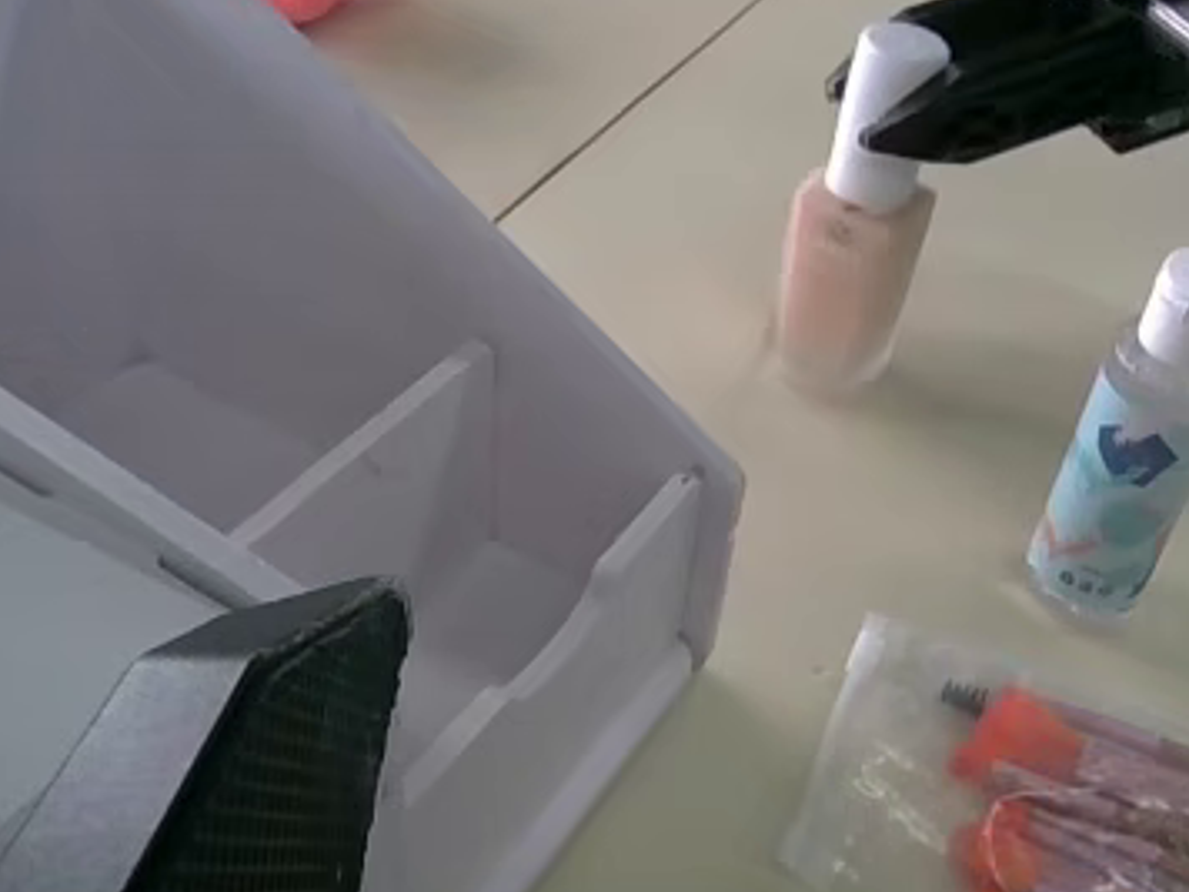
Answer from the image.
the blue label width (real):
3 cm
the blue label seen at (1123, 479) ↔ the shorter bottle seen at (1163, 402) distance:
2 cm
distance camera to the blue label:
32 cm
